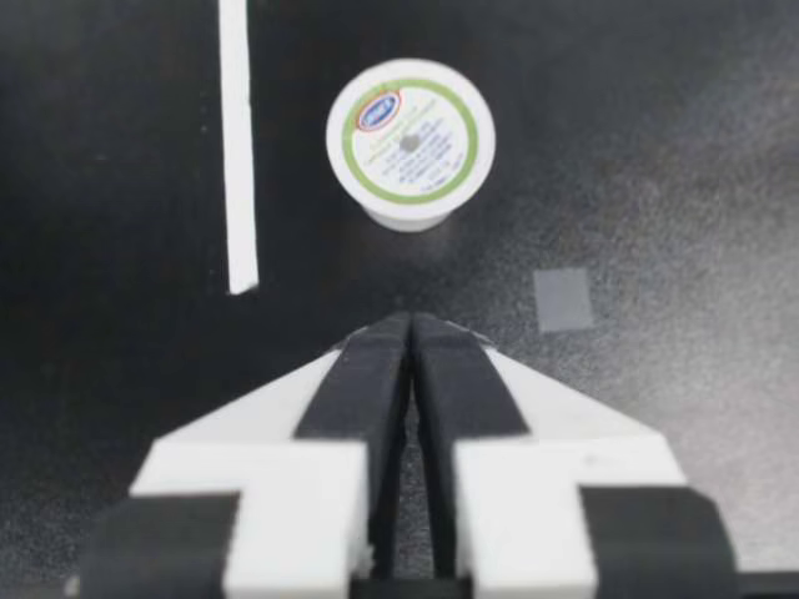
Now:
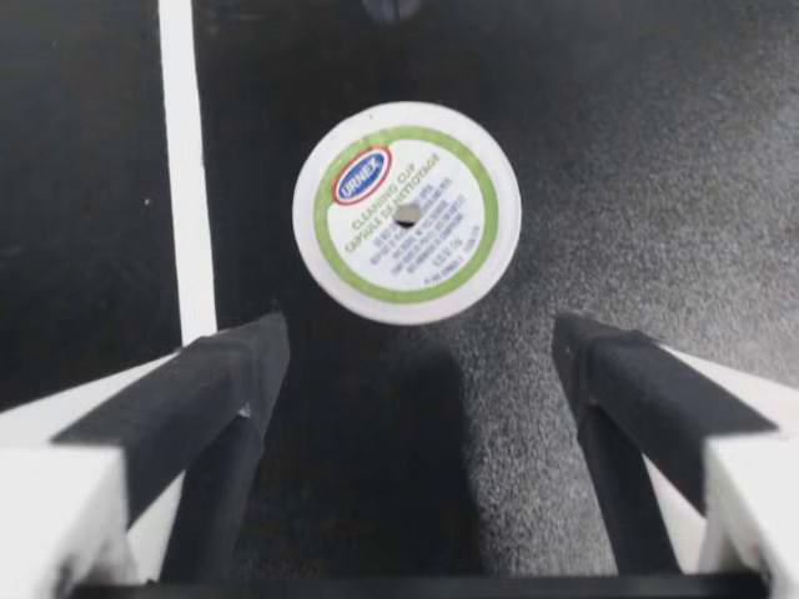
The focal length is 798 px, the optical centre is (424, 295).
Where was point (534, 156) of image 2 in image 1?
[508, 113]
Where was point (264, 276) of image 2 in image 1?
[293, 190]
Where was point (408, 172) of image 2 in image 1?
[413, 112]
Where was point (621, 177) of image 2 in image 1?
[574, 134]
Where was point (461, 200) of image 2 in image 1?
[450, 134]
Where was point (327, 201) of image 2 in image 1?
[352, 128]
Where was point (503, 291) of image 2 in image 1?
[479, 211]
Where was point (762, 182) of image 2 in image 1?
[682, 146]
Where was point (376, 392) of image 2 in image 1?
[375, 283]
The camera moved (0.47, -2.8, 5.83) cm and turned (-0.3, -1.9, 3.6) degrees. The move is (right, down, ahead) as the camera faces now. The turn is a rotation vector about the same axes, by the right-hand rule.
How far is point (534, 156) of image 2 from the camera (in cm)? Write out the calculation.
In image 1: (508, 113)
Lens distortion: small
Without the rotation = (508, 113) rotated by (0.3, 1.9, -3.6) degrees = (523, 102)
Disparity in y = 102 - 156 = -54 px
Pixels from centre = 102 - 295 = -193 px
Depth = (focal length · move down - pixels from centre · move ahead) / disparity = (798 · (-2.8) - (-193) · 5.83) / (-54) = (-2234.4 - (-1125.19)) / (-54) = -1109.21 / (-54) = 20.5 cm
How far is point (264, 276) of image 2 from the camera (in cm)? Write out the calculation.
In image 1: (293, 190)
Lens distortion: small
Without the rotation = (293, 190) rotated by (0.3, 1.9, -3.6) degrees = (314, 194)
Disparity in y = 194 - 276 = -82 px
Pixels from centre = 194 - 295 = -101 px
Depth = (focal length · move down - pixels from centre · move ahead) / disparity = (798 · (-2.8) - (-101) · 5.83) / (-82) = (-2234.4 - (-588.83)) / (-82) = -1645.57 / (-82) = 20.1 cm
